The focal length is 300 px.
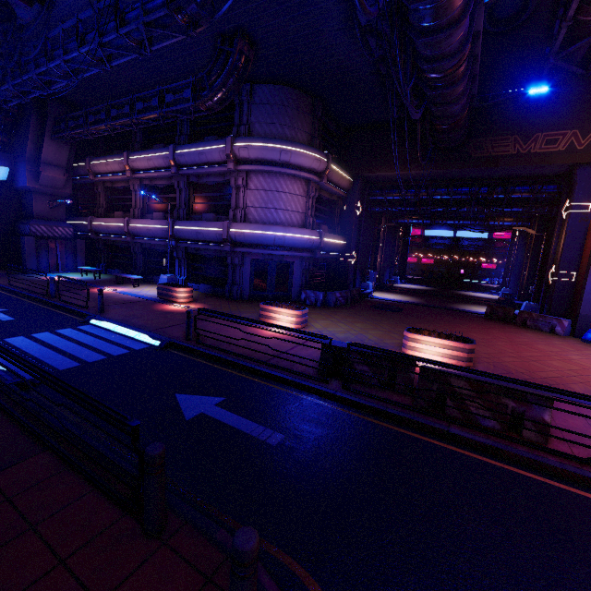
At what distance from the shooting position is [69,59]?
11812mm

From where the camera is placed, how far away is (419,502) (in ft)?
14.6

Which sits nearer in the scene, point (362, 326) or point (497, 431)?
point (497, 431)

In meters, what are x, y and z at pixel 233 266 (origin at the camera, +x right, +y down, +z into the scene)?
(-3.93, -1.83, 18.62)

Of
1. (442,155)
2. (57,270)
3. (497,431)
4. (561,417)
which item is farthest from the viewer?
(57,270)

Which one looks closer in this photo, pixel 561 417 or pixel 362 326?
pixel 561 417

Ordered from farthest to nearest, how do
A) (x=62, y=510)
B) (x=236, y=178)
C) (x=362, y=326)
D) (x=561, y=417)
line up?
(x=236, y=178) → (x=362, y=326) → (x=561, y=417) → (x=62, y=510)

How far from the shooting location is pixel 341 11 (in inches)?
454

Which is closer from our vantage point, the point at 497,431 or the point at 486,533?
the point at 486,533

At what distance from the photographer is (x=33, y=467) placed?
14.1 ft

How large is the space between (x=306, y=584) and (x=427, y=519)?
1.98 metres

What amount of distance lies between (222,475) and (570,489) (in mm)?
5793

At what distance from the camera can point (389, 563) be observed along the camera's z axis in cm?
354

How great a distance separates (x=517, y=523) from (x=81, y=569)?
218 inches

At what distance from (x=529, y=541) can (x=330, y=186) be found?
1920cm

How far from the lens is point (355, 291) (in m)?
21.7

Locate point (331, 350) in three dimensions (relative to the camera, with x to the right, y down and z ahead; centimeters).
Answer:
(99, 153, 821)

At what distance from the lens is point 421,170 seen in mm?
19859

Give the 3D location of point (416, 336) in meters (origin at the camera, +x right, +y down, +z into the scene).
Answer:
(4.19, 1.43, 10.27)

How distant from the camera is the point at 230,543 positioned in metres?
3.43

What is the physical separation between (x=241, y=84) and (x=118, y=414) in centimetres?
1568

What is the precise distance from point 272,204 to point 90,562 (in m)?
16.7

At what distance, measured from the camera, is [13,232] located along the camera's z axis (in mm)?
24109
